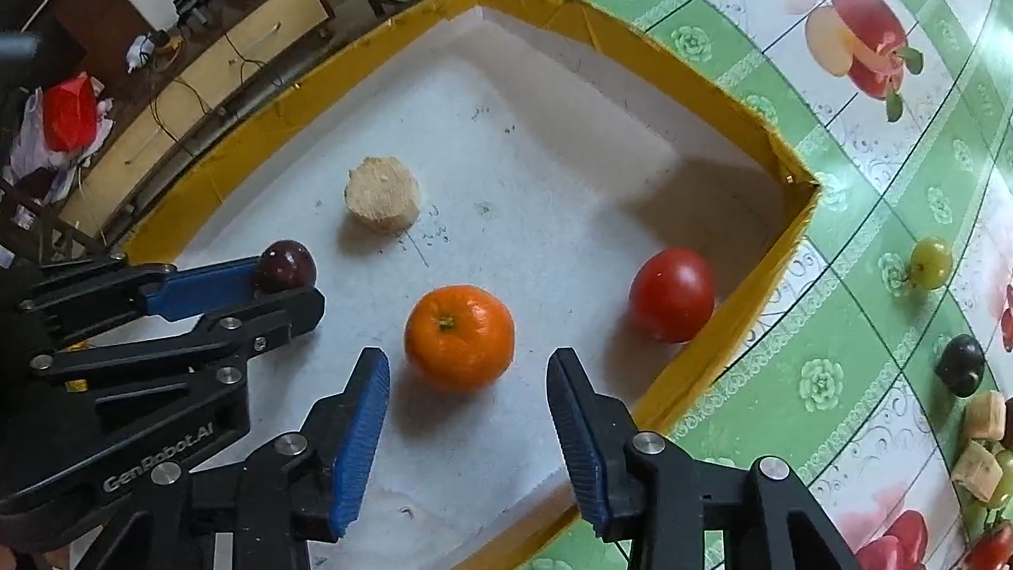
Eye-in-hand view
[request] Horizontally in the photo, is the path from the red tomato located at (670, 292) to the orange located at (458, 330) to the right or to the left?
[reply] left
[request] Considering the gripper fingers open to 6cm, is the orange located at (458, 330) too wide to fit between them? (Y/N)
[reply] N
